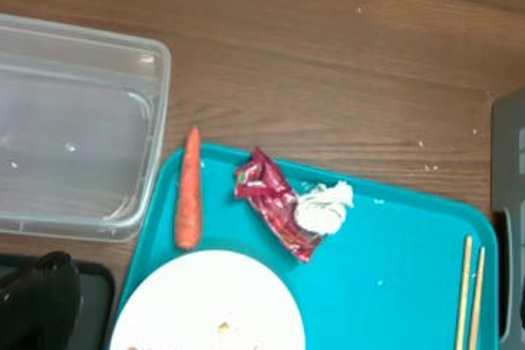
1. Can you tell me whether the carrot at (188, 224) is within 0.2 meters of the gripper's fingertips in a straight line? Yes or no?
no
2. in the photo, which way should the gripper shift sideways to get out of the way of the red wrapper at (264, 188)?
right
